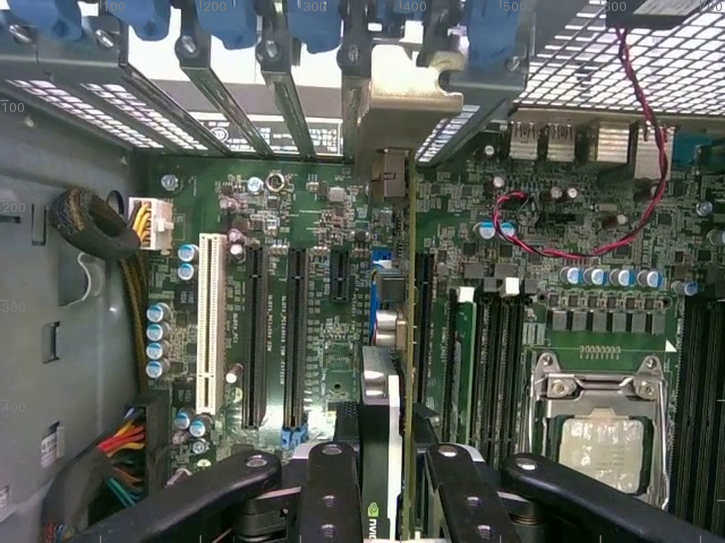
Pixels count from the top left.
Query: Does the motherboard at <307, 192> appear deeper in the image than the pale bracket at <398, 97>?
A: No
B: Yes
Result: B
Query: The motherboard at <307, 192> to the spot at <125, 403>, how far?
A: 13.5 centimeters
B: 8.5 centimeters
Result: A
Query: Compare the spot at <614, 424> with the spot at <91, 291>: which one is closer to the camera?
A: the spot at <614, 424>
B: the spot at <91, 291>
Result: B
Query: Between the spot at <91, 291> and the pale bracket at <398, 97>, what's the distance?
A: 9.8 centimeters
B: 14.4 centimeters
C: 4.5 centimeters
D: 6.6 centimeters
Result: B
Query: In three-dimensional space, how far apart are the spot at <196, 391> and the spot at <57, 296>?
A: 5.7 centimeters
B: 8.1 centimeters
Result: B
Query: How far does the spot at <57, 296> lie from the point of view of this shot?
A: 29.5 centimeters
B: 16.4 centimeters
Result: B
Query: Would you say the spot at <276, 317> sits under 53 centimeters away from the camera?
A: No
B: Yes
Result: B
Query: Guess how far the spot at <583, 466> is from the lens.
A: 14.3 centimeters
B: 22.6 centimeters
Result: B
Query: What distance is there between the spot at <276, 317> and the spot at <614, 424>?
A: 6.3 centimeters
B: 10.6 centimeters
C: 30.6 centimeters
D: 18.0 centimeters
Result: D
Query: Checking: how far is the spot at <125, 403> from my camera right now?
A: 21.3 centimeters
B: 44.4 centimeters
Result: A
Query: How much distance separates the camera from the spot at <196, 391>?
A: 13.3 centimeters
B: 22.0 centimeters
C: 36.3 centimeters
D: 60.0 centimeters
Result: B
